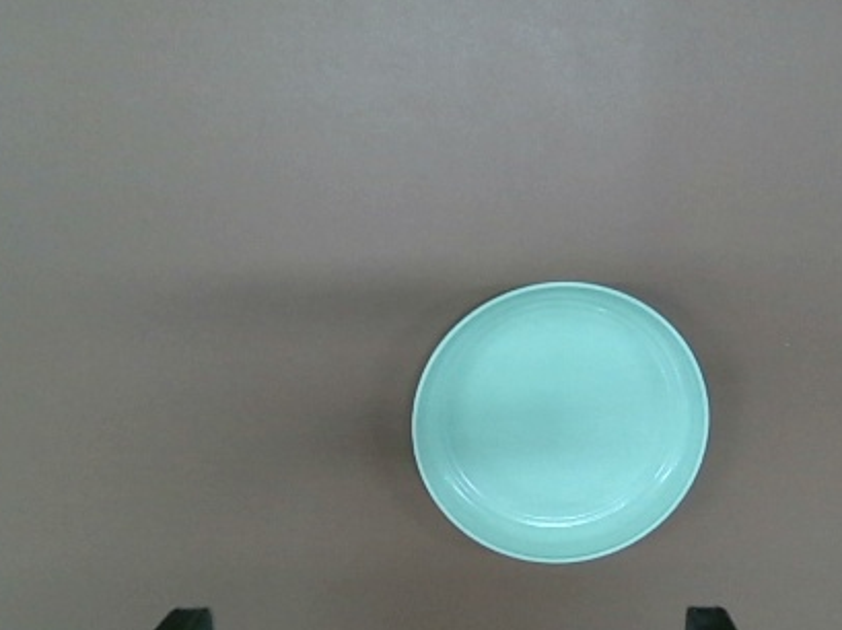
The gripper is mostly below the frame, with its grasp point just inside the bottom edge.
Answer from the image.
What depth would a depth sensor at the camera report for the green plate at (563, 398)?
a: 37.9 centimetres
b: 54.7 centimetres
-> b
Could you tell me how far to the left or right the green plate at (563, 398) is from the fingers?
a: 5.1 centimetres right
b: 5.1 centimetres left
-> a
